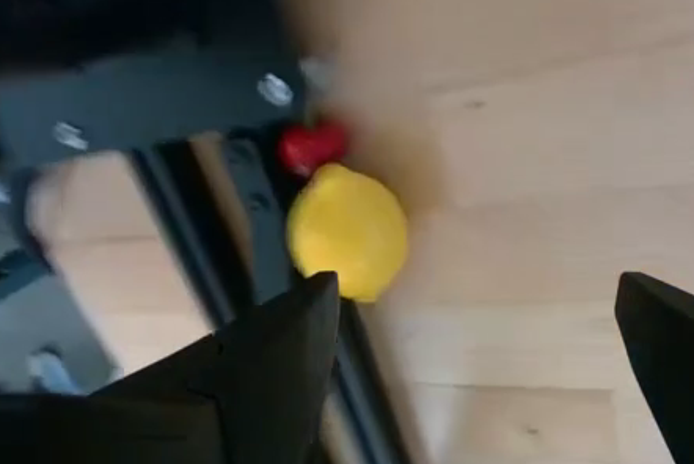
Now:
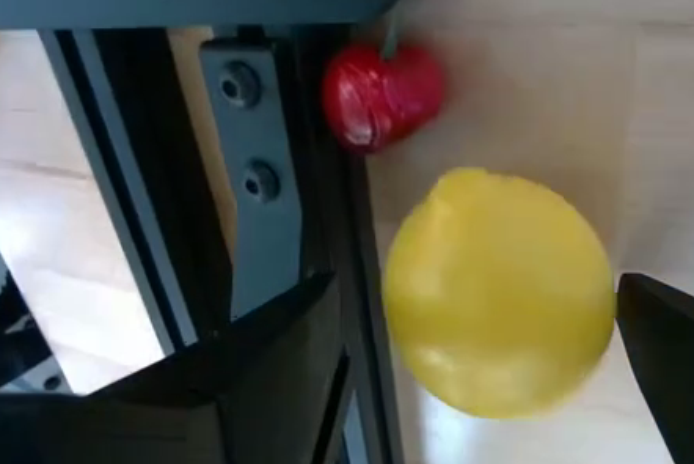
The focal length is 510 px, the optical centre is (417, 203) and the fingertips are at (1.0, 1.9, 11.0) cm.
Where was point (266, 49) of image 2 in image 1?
[246, 137]
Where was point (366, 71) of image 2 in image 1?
[300, 138]
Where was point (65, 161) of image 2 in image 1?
[135, 229]
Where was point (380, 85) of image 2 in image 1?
[307, 144]
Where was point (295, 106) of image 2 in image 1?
[267, 162]
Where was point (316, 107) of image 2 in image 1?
[278, 161]
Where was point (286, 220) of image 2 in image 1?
[273, 222]
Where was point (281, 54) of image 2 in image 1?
[257, 139]
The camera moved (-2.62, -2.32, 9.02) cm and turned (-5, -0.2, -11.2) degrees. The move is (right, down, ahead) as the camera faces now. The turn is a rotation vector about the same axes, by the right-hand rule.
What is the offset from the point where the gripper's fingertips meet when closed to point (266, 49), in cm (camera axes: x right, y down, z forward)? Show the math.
Same point in image 1: (246, 137)
Lens distortion: small, but the point shifts too little to triangulate reliably
Depth by eye: about 9.2 cm
Right of the camera = (x - centre x) * depth / focal length = (266 - 417) * 9.2 / 510 = -2.7 cm
Down from the camera = (y - centre y) * depth / focal length = (49 - 203) * 9.2 / 510 = -2.8 cm
Offset = (right, down, depth) - fingertips = (-2.7, -2.8, 9.2) - (1.0, 1.9, 11.0) = (-3.7, -4.7, -1.8) cm
Is that point where the fingertips would close? no
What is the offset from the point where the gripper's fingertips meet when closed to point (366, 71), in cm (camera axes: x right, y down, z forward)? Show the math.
Same point in image 1: (300, 138)
Lens distortion: small
Without the rotation = (300, 138) rotated by (5, 0.2, 11.2) degrees = (319, 71)
Shift in x = 319 - 366 = -47 px
Pixels from centre = 319 - 417 = -98 px
Depth = (focal length * move right - pixels from centre * move ahead) / shift = (510 * (-2.62) - (-98) * 9.02) / (-47) = (-1336.2 - (-883.96)) / (-47) = -452.24 / (-47) = 9.6 cm
Right of the camera = (x - centre x) * depth / focal length = (366 - 417) * 9.6 / 510 = -1.0 cm
Down from the camera = (y - centre y) * depth / focal length = (71 - 203) * 9.6 / 510 = -2.5 cm
Offset = (right, down, depth) - fingertips = (-1.0, -2.5, 9.6) - (1.0, 1.9, 11.0) = (-2.0, -4.4, -1.4) cm
Is that point where the fingertips would close? no
